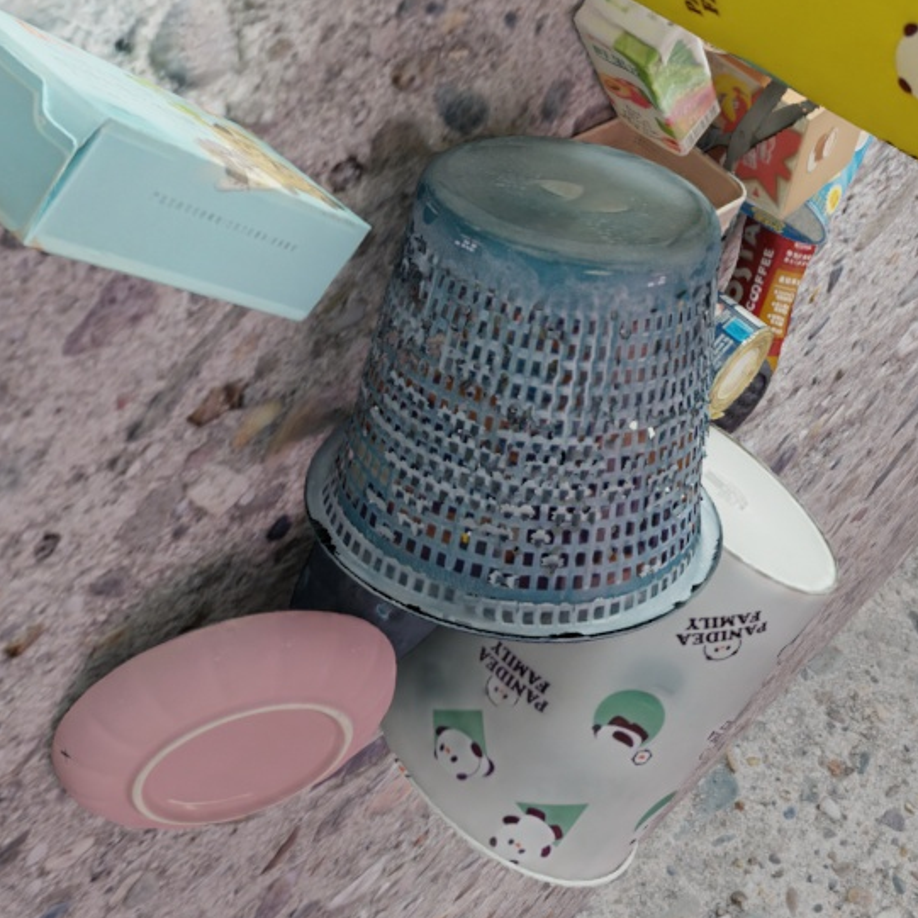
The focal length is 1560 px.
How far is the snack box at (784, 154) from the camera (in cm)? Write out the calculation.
Edge pixels: (707, 53), (864, 145)
Physical span ≈ 11.3 cm
Span in the image = √((864 - 707)² + (145 - 53)²) = 182 px
Depth = focal length · physical span / span in the image = 1560 · 11.3 / 182 = 96.9 cm
